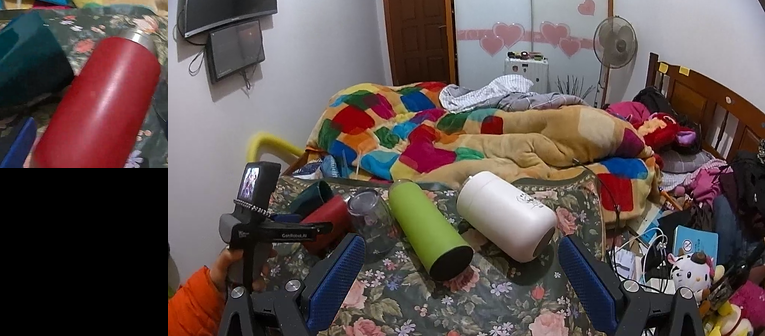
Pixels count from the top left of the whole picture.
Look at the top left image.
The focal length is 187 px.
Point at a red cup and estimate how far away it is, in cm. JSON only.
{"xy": [100, 115], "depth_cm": 10.6}
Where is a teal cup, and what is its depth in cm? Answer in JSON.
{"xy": [15, 67], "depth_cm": 11.5}
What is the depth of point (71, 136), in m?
0.10
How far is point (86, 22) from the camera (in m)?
0.22
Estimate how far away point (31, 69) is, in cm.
11.9
